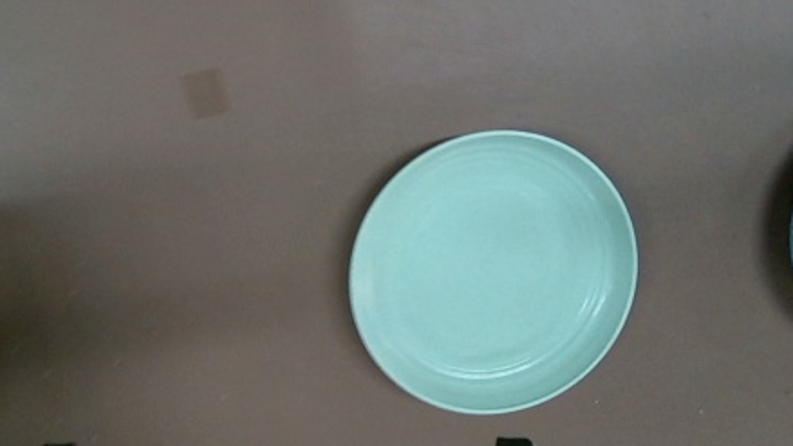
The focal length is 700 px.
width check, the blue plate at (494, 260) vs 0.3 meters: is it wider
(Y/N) N.
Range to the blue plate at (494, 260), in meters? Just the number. 0.491
